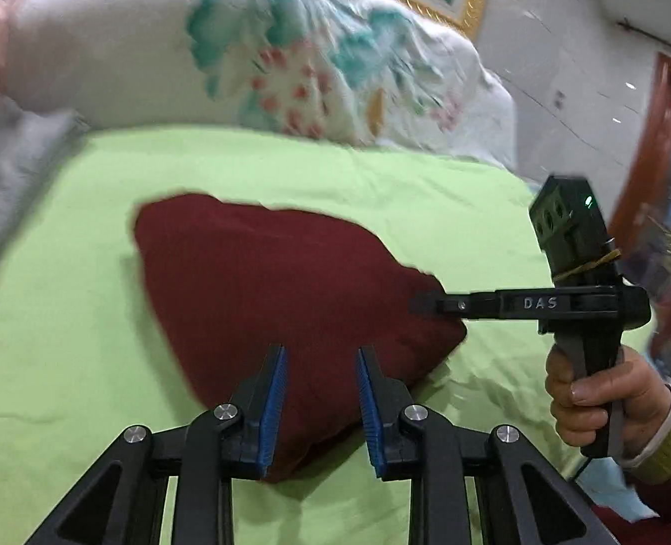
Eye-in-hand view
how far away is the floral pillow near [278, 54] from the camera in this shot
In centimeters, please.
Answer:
49.9 centimeters.
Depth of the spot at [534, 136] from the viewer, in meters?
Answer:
1.338 meters.
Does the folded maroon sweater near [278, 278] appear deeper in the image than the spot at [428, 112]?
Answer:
No.
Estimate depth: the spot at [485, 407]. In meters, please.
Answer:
0.255 meters.
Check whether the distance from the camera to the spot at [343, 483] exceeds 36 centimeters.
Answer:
No.
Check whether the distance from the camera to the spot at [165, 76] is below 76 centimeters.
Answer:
Yes.
